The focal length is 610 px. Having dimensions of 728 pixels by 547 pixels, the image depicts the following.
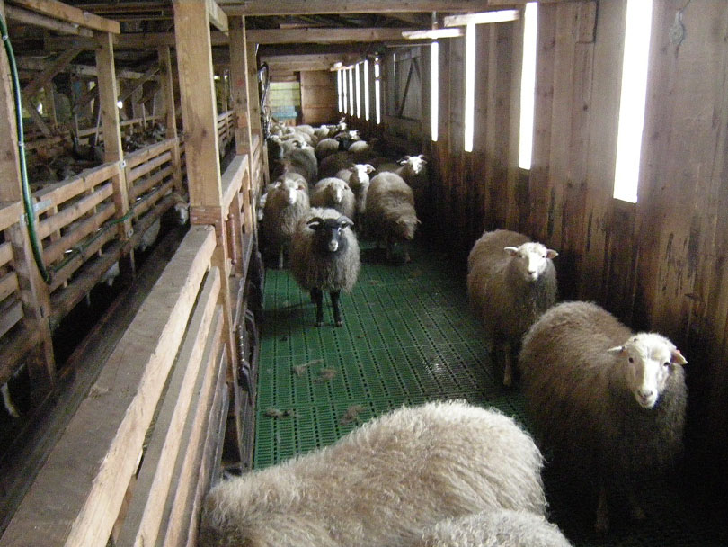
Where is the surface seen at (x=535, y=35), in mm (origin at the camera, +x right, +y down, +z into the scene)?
(1682, -2336, 5965)

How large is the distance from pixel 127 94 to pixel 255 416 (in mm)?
8175

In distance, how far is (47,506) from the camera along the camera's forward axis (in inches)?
38.6

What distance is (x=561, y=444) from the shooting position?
3.60 m

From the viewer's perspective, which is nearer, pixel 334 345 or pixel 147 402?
pixel 147 402

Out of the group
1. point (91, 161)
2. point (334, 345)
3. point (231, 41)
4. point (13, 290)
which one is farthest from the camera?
point (91, 161)

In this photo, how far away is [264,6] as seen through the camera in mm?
5770

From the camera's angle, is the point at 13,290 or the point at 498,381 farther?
the point at 498,381

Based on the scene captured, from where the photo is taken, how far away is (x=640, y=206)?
410 centimetres

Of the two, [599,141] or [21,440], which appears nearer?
[21,440]

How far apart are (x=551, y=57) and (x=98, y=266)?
4.22m

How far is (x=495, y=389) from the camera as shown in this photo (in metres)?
4.93

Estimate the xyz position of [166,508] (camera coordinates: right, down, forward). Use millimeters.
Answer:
(-569, 678, 1752)

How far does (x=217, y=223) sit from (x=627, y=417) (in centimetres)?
248

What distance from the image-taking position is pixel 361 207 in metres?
10.2

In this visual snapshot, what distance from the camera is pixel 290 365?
542 cm

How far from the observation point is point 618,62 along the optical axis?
4.34 meters

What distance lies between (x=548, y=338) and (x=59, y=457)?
3.38 meters

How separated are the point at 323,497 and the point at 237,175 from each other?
367 cm

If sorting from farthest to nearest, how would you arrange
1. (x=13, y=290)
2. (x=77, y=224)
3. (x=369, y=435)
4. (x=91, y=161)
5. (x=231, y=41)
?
(x=91, y=161) → (x=231, y=41) → (x=77, y=224) → (x=13, y=290) → (x=369, y=435)

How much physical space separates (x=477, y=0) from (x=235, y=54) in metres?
2.94

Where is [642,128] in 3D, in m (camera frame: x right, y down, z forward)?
(1.87, -0.97, 4.07)

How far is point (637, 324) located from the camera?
424 cm
